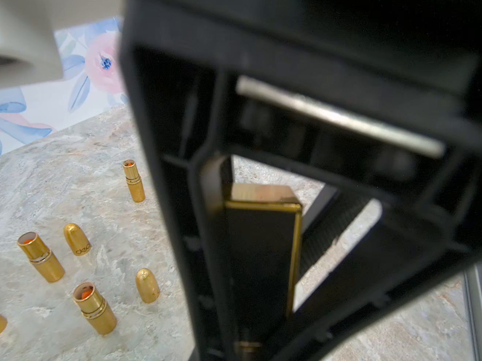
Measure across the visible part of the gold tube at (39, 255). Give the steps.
True size ~ 5.9 cm
Opposite edges: (23, 234), (58, 279)
Size in the image = sqrt((58 - 23)**2 + (279 - 234)**2) = 57 px
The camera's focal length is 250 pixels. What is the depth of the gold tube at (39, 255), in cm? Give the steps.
Distance = focal length * true size / size in the image = 250 * 5.9 / 57 = 25.9 cm
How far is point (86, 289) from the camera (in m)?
0.21
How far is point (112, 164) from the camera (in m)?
0.43
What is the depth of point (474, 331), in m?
0.25
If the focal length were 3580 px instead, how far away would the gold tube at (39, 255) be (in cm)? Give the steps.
Distance = focal length * true size / size in the image = 3580 * 5.9 / 57 = 370.6 cm
